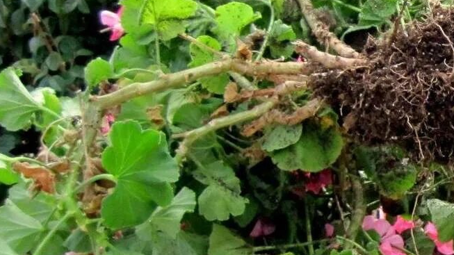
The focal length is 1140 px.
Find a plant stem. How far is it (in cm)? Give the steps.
Position in the image: (195, 76)
Endpoints: (91, 98), (304, 64)
Apparent size = √((304 − 91)² + (98 − 64)²) = 216 px
Real size ≈ 18.4 cm
Distance = focal length × real size / apparent size = 1140 × 18.4 / 216 = 97.1 cm
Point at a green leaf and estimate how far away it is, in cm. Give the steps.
Position in the image: (136, 174)
Endpoints: (128, 226), (138, 123)
Apparent size = √((138 − 128)² + (226 − 123)²) = 103 px
Real size ≈ 8.1 cm
Distance = focal length × real size / apparent size = 1140 × 8.1 / 103 = 89.7 cm
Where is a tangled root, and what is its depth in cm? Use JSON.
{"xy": [434, 87], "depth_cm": 93.1}
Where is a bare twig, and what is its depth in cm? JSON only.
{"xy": [314, 17], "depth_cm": 106.4}
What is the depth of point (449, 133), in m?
0.941
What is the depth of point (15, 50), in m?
1.566
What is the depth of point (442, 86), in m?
0.927
